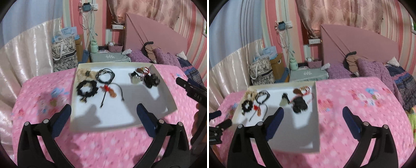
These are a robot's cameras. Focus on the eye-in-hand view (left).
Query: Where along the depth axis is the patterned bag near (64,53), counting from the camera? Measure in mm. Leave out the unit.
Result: 585
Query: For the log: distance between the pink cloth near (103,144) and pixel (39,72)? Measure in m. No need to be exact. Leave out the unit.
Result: 0.57
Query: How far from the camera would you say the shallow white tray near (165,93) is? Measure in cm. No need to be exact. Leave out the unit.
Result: 23
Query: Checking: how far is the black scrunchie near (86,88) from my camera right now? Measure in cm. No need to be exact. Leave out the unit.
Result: 26
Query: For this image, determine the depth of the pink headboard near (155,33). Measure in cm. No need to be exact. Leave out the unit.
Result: 85
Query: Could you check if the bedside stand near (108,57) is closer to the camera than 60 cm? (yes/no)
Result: no
